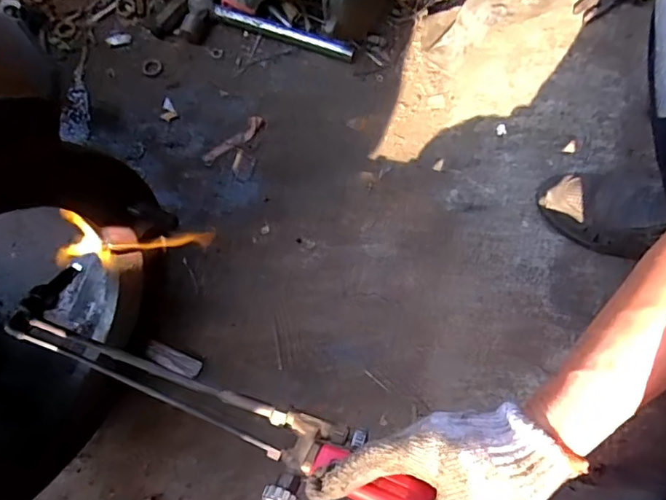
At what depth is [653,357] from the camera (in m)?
0.325

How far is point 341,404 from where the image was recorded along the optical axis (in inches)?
25.31

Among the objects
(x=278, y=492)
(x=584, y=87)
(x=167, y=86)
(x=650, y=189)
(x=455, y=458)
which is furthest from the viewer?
(x=167, y=86)

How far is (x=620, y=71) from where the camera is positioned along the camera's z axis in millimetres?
738

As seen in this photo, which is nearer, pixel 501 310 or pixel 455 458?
pixel 455 458

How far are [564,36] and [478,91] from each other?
147 mm

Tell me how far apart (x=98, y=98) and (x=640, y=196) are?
2.453 feet

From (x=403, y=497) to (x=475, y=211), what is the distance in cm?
42.7

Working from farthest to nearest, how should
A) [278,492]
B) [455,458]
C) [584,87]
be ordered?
[584,87]
[278,492]
[455,458]

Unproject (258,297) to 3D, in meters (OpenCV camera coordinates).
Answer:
(-0.097, 0.064, 0.694)

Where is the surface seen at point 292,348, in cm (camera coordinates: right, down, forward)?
(-5.1, 12.4, 66.2)

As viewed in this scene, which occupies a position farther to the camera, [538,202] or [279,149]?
[279,149]

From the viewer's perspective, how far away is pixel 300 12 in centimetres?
80.9

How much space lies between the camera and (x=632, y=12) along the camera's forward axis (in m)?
0.756

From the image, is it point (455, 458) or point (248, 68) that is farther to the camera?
point (248, 68)

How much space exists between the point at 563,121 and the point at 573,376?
0.482 meters

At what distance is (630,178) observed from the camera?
62.1cm

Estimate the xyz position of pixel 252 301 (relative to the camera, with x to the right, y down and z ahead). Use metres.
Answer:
(-0.105, 0.068, 0.695)

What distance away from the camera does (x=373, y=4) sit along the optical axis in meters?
0.806

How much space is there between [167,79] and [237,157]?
171mm

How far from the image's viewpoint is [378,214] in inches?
28.41

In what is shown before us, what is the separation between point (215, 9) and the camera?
835mm

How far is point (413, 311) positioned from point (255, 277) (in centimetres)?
21.2
